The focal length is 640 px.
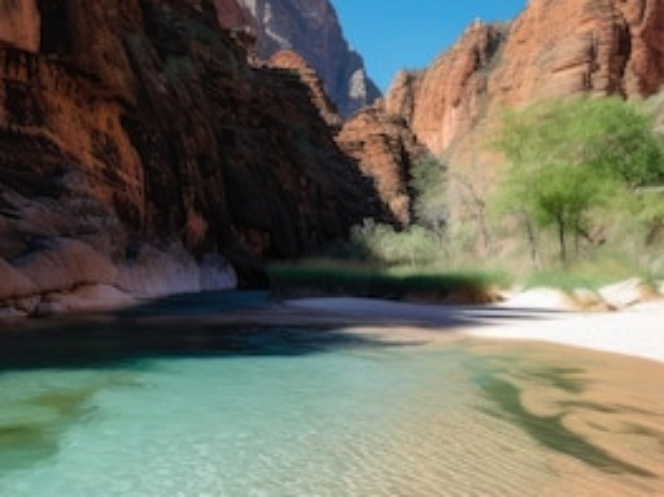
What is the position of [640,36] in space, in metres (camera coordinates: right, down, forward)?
(16.51, -11.64, 44.76)

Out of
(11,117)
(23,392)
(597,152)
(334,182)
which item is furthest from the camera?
(334,182)

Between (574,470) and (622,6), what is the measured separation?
46.9 m

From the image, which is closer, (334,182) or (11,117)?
(11,117)

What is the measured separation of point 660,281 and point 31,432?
12249 millimetres

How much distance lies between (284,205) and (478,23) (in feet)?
128

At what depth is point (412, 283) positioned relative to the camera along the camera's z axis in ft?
65.0

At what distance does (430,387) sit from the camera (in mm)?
5766

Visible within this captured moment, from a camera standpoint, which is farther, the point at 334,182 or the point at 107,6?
the point at 334,182

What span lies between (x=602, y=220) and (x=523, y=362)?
13198mm

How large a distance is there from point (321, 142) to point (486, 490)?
40156mm

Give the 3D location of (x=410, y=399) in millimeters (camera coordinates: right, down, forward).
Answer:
(552, 1190, 5173)

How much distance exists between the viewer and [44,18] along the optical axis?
15.9 m

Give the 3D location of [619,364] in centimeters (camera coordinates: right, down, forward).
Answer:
(275, 123, 733)

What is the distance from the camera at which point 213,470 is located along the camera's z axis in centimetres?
313

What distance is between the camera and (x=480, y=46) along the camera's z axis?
6217cm

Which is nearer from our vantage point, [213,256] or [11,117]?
[11,117]

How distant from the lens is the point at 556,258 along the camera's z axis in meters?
20.5

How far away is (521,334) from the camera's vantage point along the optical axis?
10075 millimetres

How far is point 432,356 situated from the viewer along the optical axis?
774 centimetres

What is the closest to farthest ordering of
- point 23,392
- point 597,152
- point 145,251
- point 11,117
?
1. point 23,392
2. point 11,117
3. point 145,251
4. point 597,152

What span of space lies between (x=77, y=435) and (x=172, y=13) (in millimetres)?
27896

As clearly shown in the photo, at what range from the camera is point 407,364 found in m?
7.06
